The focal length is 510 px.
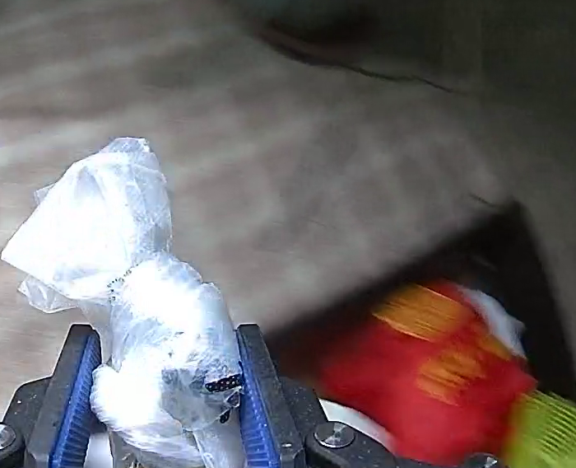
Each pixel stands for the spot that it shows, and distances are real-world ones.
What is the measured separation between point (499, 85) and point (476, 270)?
0.705 feet

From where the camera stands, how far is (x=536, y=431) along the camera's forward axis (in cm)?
20.9

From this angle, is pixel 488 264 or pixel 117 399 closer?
pixel 117 399

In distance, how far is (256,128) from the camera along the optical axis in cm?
30.9

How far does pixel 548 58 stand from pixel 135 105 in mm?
532

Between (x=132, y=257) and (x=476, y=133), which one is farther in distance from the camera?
(x=476, y=133)

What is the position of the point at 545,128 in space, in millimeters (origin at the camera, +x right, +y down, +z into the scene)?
(286, -105, 494)

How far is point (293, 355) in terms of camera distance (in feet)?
0.808

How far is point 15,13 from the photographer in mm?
253

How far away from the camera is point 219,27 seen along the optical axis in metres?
0.320

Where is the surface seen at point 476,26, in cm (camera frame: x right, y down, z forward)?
(21.3, -21.2, 48.7)

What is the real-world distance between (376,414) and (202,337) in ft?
0.536

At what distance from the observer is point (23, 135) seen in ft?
0.781

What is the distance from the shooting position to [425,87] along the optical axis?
0.405m

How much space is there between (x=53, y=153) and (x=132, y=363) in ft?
0.601

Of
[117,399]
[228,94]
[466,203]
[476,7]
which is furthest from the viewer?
[476,7]

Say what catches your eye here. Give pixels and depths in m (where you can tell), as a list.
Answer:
- red packet [422, 374]: 0.243 m
- black box [545, 300]: 0.332 m
- crumpled clear plastic bag [109, 225]
- yellow-green shuttlecock [562, 440]: 0.201 m

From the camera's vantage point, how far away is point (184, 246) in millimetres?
265
